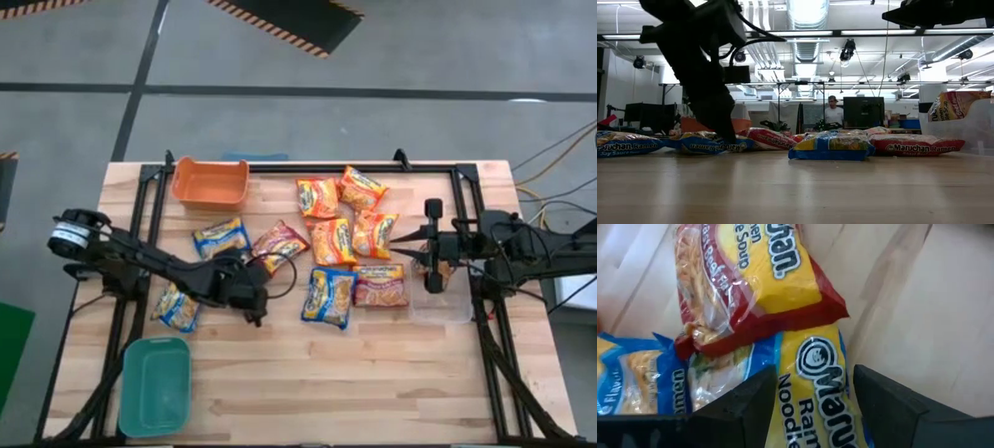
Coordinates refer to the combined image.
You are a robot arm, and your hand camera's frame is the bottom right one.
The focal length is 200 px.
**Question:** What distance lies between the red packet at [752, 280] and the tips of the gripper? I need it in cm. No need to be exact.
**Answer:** 6 cm.

